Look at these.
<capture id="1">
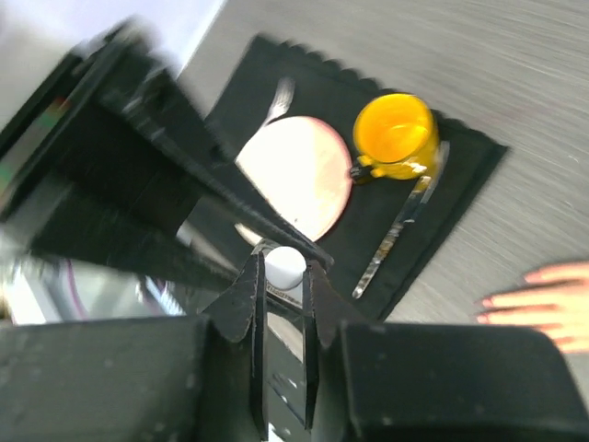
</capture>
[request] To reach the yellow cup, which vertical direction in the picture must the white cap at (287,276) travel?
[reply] up
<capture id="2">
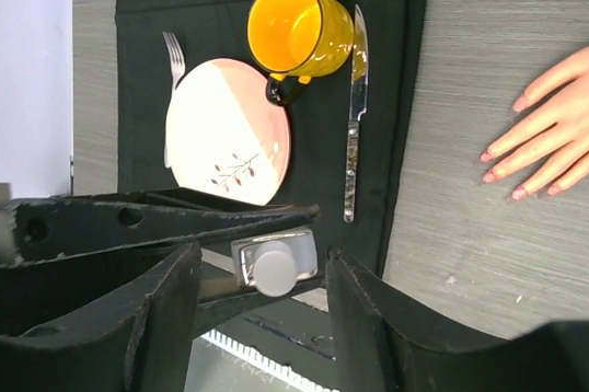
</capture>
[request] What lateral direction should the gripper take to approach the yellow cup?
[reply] right
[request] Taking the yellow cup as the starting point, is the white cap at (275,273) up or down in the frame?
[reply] down
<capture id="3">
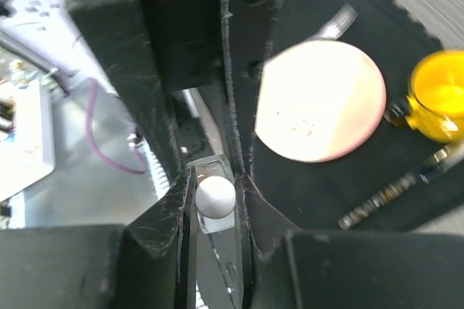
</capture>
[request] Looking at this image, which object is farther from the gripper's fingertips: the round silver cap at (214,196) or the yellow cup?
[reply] the yellow cup
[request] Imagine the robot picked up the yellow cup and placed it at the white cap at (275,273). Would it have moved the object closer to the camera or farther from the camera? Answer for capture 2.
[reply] closer
